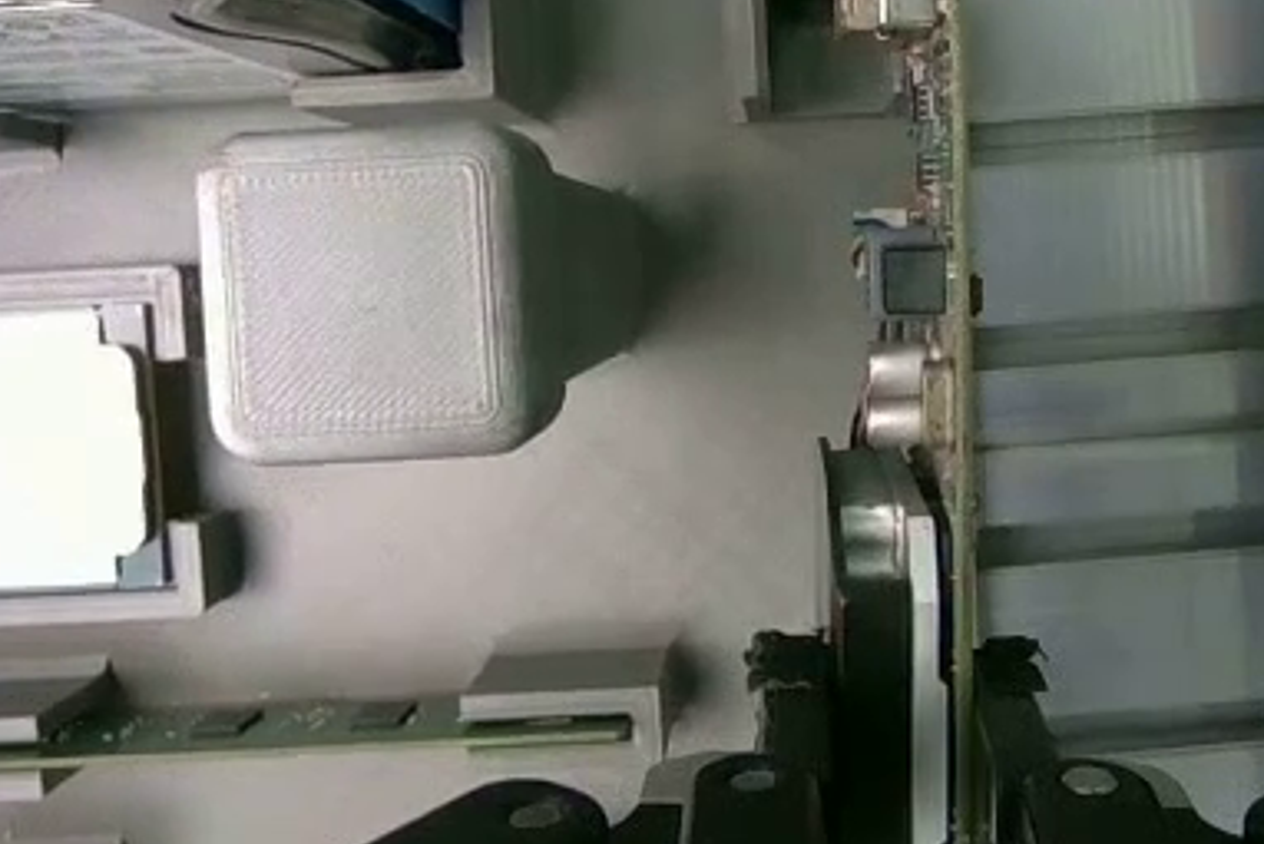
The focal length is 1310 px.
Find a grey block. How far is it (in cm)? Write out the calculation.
Pixel: (382, 292)
Endpoints: (425, 122), (445, 459)
Size in pixels = sqrt((445 - 425)**2 + (459 - 122)**2) = 338 px
Real size ~ 2.9 cm
Distance from the camera = focal length * real size / size in pixels = 1310 * 2.9 / 338 = 11.2 cm
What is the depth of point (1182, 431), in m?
0.257
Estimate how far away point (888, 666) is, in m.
0.139
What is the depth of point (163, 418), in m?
0.241
